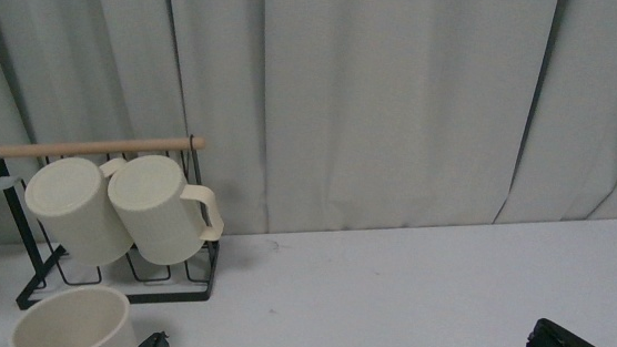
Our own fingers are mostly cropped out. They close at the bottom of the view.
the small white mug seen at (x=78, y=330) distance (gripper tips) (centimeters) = 37.0
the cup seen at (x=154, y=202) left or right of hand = left
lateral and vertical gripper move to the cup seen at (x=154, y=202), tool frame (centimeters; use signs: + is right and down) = -14.1, 11.1
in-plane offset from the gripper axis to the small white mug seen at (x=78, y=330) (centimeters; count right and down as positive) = -20.6, 20.6
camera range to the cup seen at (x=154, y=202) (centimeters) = 41.6
